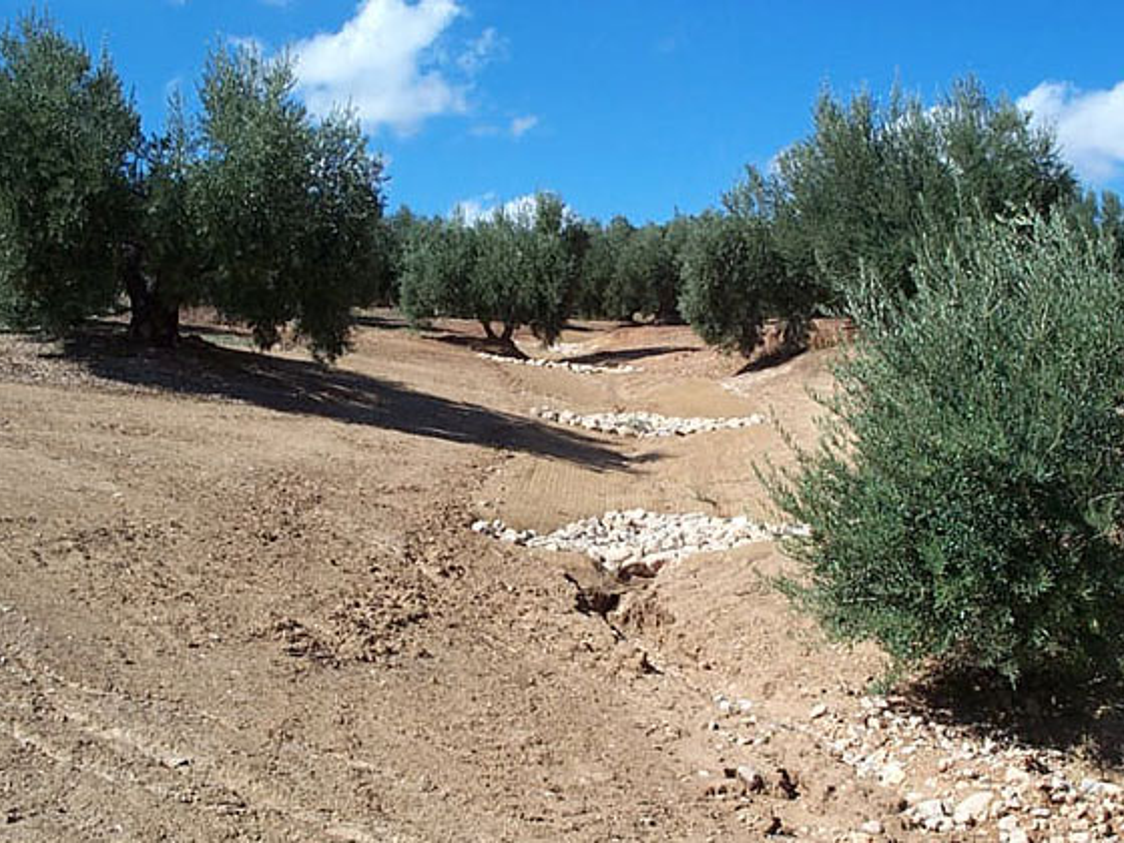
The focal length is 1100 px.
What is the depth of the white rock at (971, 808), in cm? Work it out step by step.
Endpoints: (952, 815), (995, 800)
True span ≈ 32.6 cm
Span in the image = √((995 − 952)² + (815 − 800)²) = 46 px
Depth = focal length × true span / span in the image = 1100 × 32.6 / 46 = 779.6 cm
